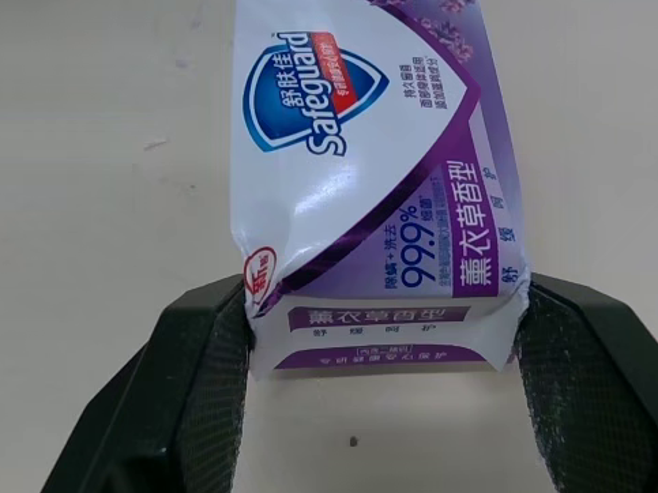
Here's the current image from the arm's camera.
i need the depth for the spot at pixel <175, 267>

About 11.9 centimetres.

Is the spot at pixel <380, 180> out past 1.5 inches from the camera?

Yes.

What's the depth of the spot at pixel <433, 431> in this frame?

About 10.2 centimetres.

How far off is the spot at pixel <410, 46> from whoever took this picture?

About 11.1 centimetres.

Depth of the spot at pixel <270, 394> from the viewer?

About 10.5 centimetres.

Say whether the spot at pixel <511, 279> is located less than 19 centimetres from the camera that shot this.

Yes.

